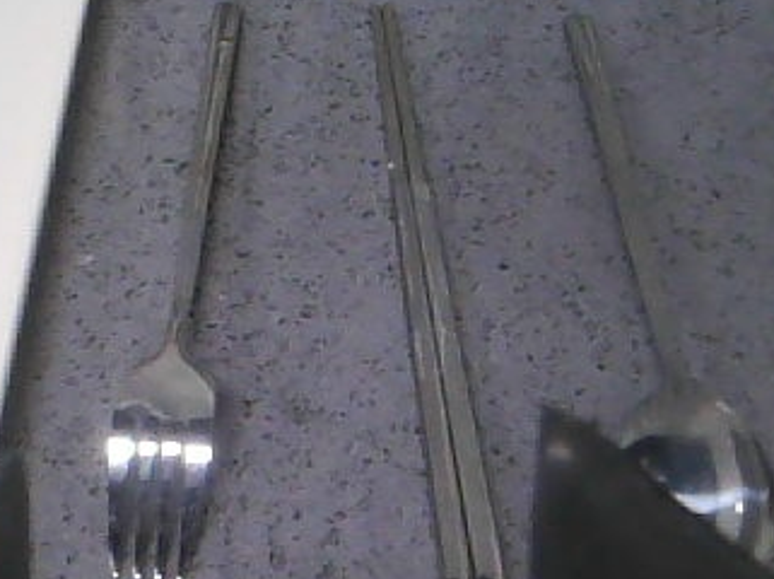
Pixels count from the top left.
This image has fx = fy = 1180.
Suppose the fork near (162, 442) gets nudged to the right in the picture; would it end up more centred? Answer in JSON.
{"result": "yes"}
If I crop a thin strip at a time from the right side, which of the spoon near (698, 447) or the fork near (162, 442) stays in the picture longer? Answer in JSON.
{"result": "the fork"}
